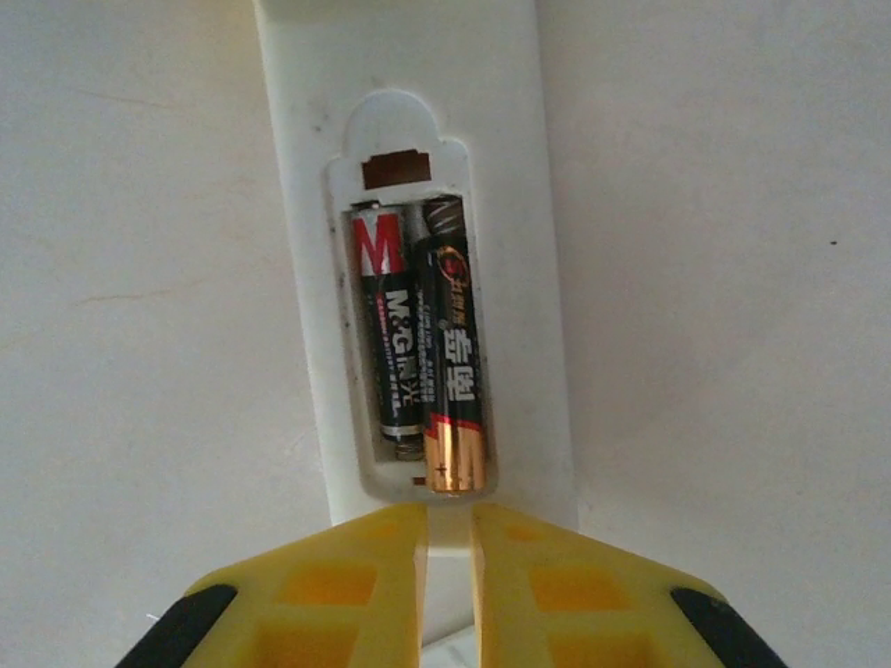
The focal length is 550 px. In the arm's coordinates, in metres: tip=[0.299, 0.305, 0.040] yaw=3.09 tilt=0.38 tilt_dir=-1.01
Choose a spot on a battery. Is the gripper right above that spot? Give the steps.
Battery: pixel (382, 249)
Going straight down, the gripper lands at: (454, 520)
Gap right in the image ≈ -0.014 m
Gap up in the image ≈ 0.048 m
Image right, in the arm's axes = (cos(yaw), sin(yaw)) = (cos(3.09), sin(3.09)) = (-0.999, 0.052)
Image up, in the arm's axes = (-sin(yaw), cos(yaw)) = (-0.052, -0.999)
Move = gap right × image right + gap up × image up = -0.014 × (-0.999, 0.052) + 0.048 × (-0.052, -0.999) = (0.011, -0.049) m
New position = tip + move = (0.299, 0.305) + (0.011, -0.049) = (0.310, 0.256) m
Length of the move = √(0.011² + (-0.049)²) = 0.050 m
Lined up (within 0.02 m)? 0.050 ≥ 0.02, so no
